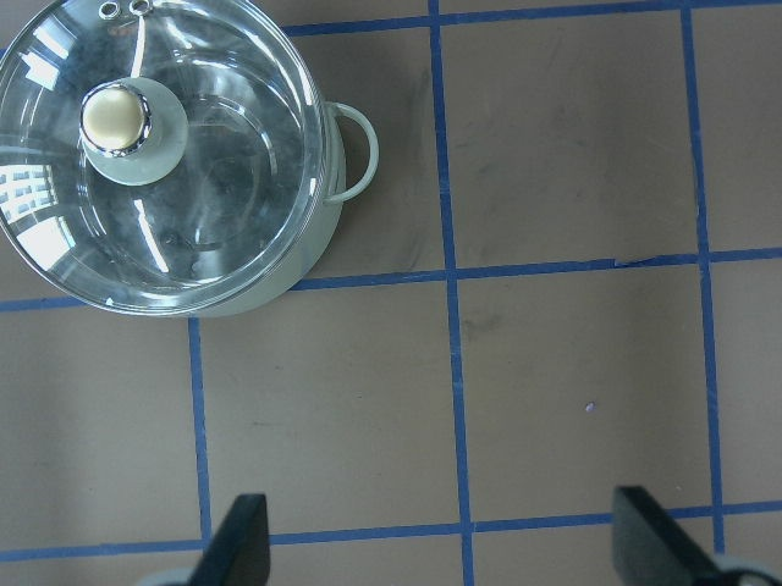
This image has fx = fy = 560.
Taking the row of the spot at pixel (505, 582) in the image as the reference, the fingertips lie above it.
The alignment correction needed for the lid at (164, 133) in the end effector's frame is 15.6 cm left and 14.0 cm up.
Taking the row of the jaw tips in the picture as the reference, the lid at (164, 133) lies above it.
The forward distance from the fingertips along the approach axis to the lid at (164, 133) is 20.6 cm.
